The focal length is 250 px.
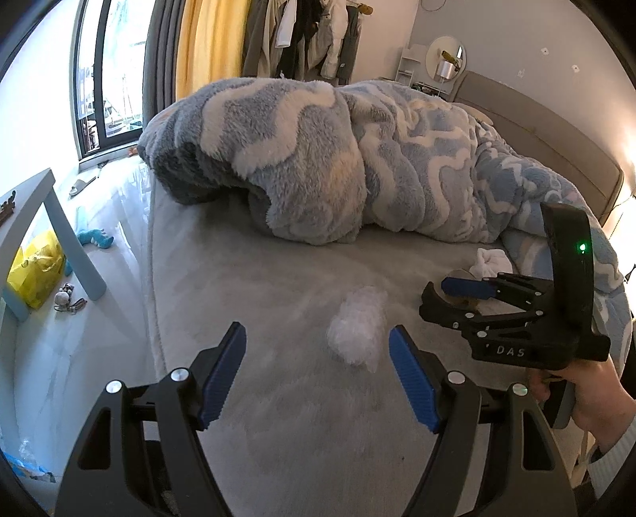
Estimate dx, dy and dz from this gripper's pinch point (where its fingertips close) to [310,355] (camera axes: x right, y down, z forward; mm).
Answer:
(-4, 27, 27)

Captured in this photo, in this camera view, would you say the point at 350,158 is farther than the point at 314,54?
No

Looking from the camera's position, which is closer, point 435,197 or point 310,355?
point 310,355

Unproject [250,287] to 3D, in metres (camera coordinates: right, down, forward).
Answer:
(-0.053, 0.019, 0.191)

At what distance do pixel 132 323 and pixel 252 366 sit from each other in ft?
2.15

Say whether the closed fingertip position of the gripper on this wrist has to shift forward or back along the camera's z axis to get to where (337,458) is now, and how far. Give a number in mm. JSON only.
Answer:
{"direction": "back", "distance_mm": 22}

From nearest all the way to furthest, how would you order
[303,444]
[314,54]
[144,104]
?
[303,444] → [144,104] → [314,54]

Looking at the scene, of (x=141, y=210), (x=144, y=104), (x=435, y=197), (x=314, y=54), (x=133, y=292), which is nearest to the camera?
(x=435, y=197)

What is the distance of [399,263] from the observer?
261 millimetres

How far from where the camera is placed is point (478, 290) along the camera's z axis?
0.20 m

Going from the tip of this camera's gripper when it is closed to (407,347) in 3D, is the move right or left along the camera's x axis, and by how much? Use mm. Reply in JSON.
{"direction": "right", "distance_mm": 40}

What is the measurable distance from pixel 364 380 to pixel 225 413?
3.68 inches

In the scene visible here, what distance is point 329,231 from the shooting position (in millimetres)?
223

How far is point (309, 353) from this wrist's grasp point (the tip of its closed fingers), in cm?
3.9

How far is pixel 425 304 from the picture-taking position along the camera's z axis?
0.21 metres

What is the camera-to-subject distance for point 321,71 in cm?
149.2

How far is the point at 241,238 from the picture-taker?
23.2 cm

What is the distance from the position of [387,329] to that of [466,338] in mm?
65

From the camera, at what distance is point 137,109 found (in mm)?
1289

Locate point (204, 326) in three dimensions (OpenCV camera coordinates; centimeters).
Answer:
(-8.2, 4.6, 16.3)

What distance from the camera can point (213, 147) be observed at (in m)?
0.14

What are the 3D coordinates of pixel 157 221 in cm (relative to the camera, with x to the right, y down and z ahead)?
(-20.5, -5.4, 26.5)

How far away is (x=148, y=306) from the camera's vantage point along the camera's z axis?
0.19 meters

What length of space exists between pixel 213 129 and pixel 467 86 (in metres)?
2.16

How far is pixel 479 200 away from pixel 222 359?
1.436 ft

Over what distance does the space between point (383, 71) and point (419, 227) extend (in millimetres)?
2442
